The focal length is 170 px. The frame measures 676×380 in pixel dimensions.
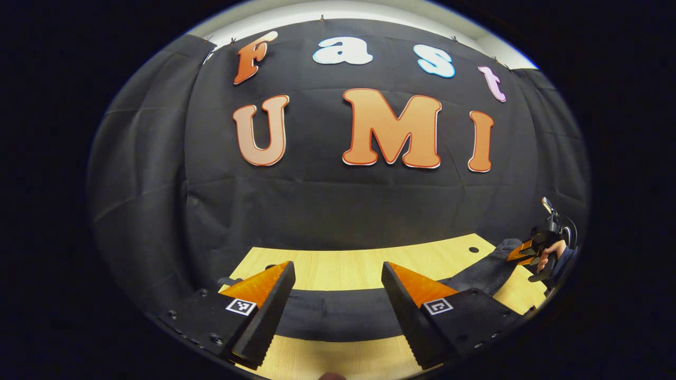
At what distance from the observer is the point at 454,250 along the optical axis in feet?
1.996

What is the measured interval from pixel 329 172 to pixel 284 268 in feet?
1.652

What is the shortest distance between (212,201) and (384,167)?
2.594 feet

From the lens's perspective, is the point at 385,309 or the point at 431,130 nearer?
the point at 385,309

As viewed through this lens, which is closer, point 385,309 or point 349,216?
point 385,309

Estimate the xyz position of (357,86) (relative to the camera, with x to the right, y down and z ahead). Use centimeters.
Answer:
(7.7, -43.6, 48.6)

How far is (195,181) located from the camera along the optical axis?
0.588 meters

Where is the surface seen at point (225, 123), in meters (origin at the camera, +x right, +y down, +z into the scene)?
(-0.497, -0.361, 0.580)

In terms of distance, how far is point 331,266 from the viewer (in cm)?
60.8

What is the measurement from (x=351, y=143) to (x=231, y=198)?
0.607 m

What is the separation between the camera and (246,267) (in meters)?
0.577

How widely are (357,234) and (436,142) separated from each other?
528 mm

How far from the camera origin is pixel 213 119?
55.2 cm

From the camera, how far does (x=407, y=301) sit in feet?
0.259

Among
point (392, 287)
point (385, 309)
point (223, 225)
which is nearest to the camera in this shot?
point (392, 287)

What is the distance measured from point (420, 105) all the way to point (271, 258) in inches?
36.48

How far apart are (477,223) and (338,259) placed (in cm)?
66.4

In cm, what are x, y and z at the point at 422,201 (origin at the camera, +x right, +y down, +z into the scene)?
(34.7, 3.4, 61.5)

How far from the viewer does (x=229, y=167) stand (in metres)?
0.643

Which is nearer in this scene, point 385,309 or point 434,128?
point 385,309

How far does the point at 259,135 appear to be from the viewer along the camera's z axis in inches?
23.30

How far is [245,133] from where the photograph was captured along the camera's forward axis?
0.594m

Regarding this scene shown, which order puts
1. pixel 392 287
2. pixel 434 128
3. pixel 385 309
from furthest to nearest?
1. pixel 434 128
2. pixel 385 309
3. pixel 392 287
